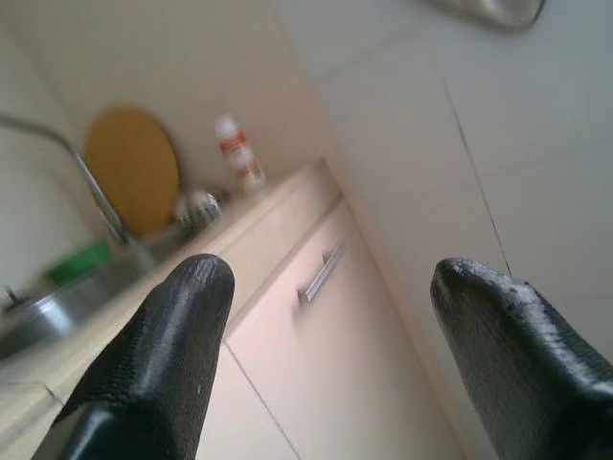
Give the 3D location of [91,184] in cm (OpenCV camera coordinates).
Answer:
(-47.4, -9.7, 84.5)

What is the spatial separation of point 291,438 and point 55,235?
0.699 metres

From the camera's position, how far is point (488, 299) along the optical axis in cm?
7.5

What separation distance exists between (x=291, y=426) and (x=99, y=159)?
2.300ft

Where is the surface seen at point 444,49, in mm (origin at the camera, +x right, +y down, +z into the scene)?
(192, -254, 549)

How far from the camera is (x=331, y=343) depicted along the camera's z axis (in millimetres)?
569

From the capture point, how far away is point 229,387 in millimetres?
402

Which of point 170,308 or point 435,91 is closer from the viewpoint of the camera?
point 170,308

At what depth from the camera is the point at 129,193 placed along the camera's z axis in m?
0.848

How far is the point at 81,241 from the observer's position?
888 millimetres

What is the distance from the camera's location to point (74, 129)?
0.909 metres

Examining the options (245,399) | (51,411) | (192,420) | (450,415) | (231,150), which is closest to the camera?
(192,420)

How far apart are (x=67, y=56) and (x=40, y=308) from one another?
1.741 feet

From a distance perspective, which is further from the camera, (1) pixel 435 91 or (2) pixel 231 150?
(2) pixel 231 150

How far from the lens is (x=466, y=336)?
8.4 centimetres

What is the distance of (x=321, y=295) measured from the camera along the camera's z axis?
580 mm

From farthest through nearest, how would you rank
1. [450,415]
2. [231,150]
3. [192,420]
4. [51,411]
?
[450,415]
[231,150]
[51,411]
[192,420]

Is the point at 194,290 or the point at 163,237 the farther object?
the point at 163,237

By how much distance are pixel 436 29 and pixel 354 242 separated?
0.363m

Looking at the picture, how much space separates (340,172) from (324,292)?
239 millimetres

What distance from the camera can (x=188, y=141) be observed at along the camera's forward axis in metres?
0.808

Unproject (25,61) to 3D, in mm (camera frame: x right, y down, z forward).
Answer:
(-639, -376, 874)

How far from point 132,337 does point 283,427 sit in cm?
43.9
